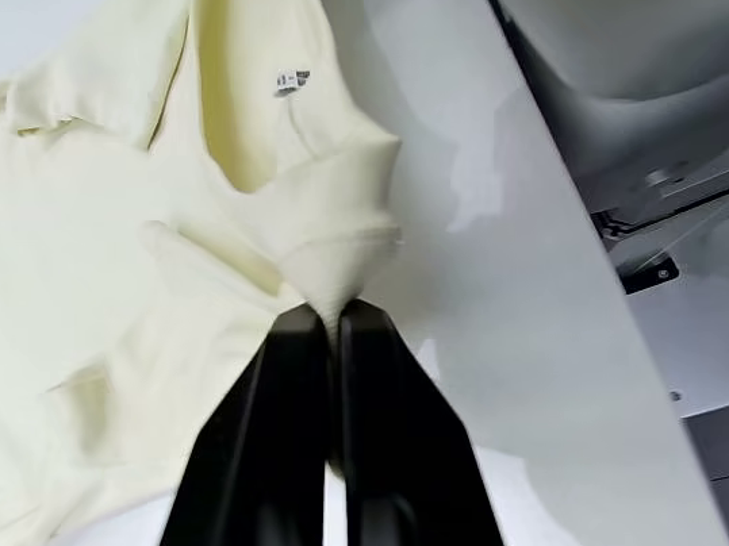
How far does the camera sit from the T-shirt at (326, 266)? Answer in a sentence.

The scene depth at the T-shirt at (326, 266) is 8.2 cm.

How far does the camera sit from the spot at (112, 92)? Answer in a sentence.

The scene depth at the spot at (112, 92) is 21.5 cm.

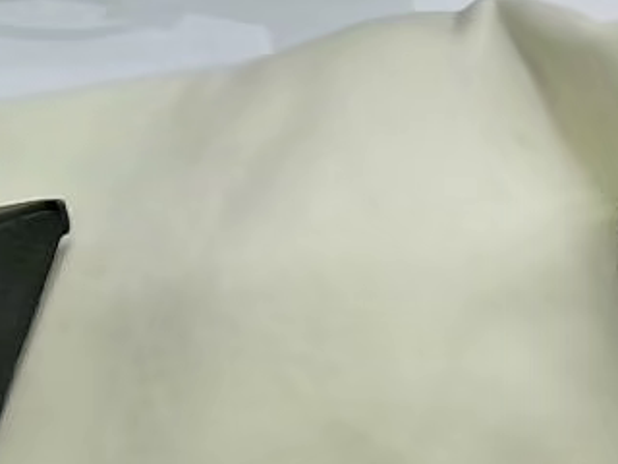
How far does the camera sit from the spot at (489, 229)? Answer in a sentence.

The scene depth at the spot at (489, 229) is 10.3 cm.

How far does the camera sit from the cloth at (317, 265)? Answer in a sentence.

The scene depth at the cloth at (317, 265) is 9.7 cm.

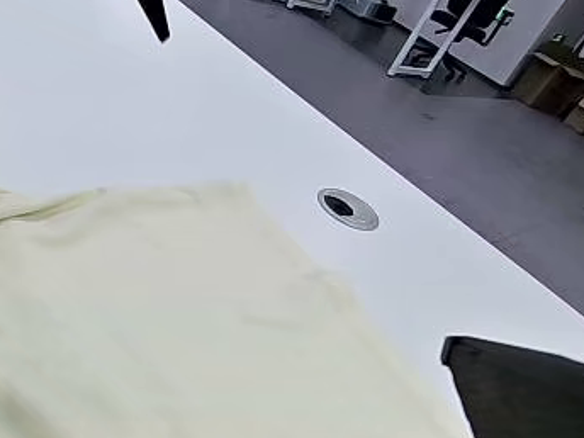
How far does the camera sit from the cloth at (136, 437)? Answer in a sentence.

The scene depth at the cloth at (136, 437) is 19.9 cm.

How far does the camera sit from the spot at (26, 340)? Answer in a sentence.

The scene depth at the spot at (26, 340) is 21.2 cm.

